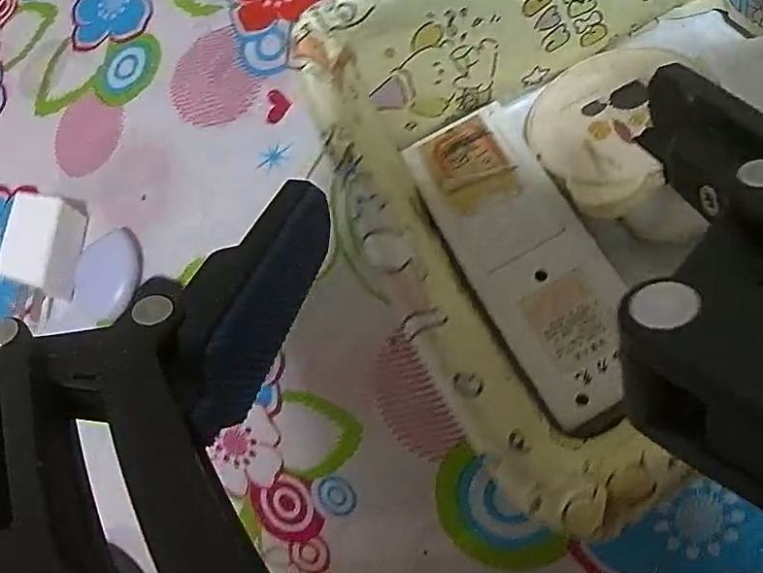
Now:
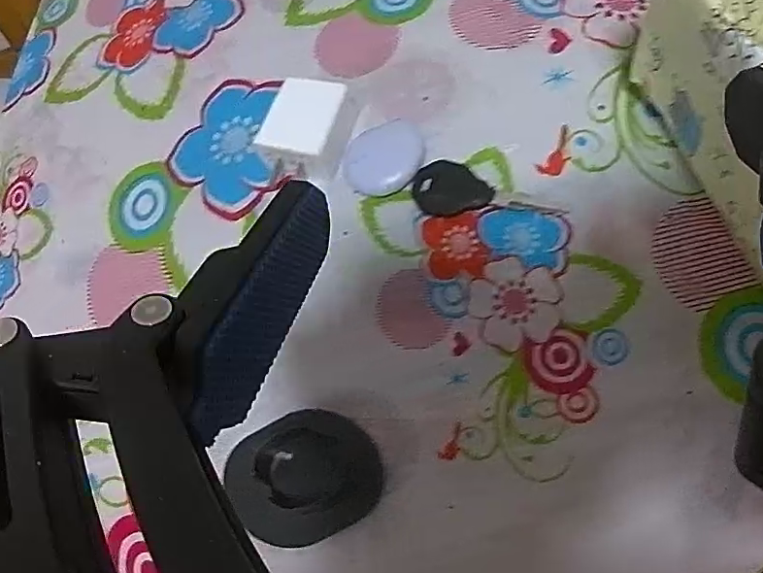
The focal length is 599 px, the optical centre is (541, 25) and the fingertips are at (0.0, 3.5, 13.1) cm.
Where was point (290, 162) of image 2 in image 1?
[26, 291]
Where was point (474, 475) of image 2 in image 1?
out of view
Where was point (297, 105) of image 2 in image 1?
[22, 226]
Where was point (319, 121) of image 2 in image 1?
[40, 246]
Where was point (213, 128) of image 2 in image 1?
out of view
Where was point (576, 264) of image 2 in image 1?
[290, 402]
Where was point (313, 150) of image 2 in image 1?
[37, 279]
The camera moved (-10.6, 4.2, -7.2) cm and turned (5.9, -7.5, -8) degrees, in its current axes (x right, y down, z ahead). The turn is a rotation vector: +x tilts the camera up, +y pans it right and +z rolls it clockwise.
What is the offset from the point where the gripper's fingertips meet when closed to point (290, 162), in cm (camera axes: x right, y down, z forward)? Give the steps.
In image 1: (26, 291)
Lens distortion: too large to triangulate
Depth by eye ≈ 27.2 cm
Right of the camera ≈ -12.4 cm
Down from the camera ≈ 6.8 cm
From the fingertips = (right, down, depth) - fingertips = (-12.4, 6.8, 27.2) - (0.0, 3.5, 13.1) = (-12.4, 3.3, 14.1) cm
Between the fingers? no
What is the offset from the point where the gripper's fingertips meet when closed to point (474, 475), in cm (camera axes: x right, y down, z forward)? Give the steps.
In image 1: out of view, so can't triangulate
Depth by eye ≈ 18.0 cm
Right of the camera ≈ -2.6 cm
Down from the camera ≈ 17.2 cm
From the fingertips = (right, down, depth) - fingertips = (-2.6, 17.2, 18.0) - (0.0, 3.5, 13.1) = (-2.6, 13.7, 4.9) cm
Between the fingers? no
